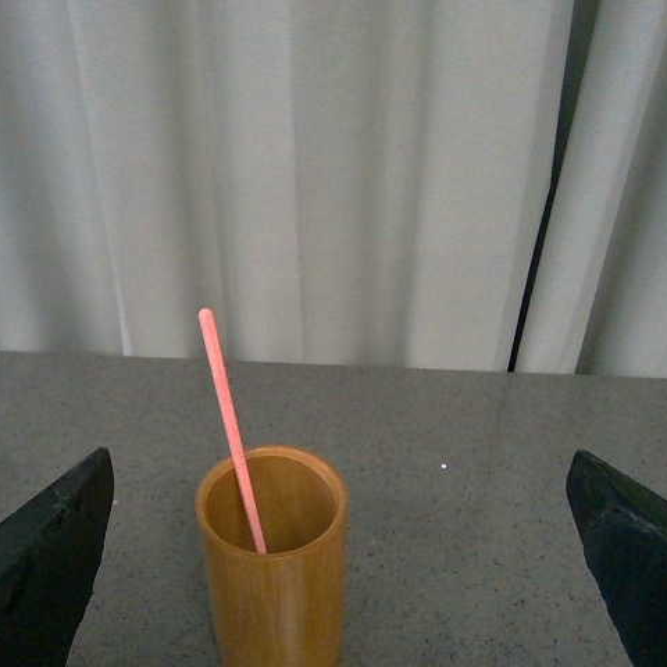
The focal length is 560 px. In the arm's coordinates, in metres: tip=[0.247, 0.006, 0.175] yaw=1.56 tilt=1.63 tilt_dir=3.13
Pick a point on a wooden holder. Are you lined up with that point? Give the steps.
Wooden holder: pixel (273, 591)
Where the gripper would land if lowered straight down: below the picture
Error right in the picture ≈ -0.019 m
Error up in the picture ≈ 0.104 m
Picture right, in the arm's axes = (cos(yaw), sin(yaw)) = (cos(1.56), sin(1.56)) = (0.011, 1.000)
Picture up, in the arm's axes = (-sin(yaw), cos(yaw)) = (-1.000, 0.011)
Move = error right · picture right + error up · picture up = -0.019 · (0.011, 1.000) + 0.104 · (-1.000, 0.011) = (-0.104, -0.018) m
Goal = tip + move = (0.247, 0.006) + (-0.104, -0.018) = (0.143, -0.012) m
Length of the move = √((-0.104)² + (-0.018)²) = 0.106 m
Lined up (within 0.02 m)? 0.106 ≥ 0.02, so no
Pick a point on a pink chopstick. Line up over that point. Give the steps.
Pink chopstick: pixel (231, 432)
Where the gripper would land if lowered straight down: below the picture
Error right in the picture ≈ -0.042 m
Error up in the picture ≈ 0.171 m
Picture right, in the arm's axes = (cos(yaw), sin(yaw)) = (cos(1.56), sin(1.56)) = (0.011, 1.000)
Picture up, in the arm's axes = (-sin(yaw), cos(yaw)) = (-1.000, 0.011)
Move = error right · picture right + error up · picture up = -0.042 · (0.011, 1.000) + 0.171 · (-1.000, 0.011) = (-0.171, -0.040) m
Goal = tip + move = (0.247, 0.006) + (-0.171, -0.040) = (0.076, -0.034) m
Length of the move = √((-0.171)² + (-0.040)²) = 0.176 m
Lined up to begin with (within 0.02 m)? 0.176 ≥ 0.02, so no
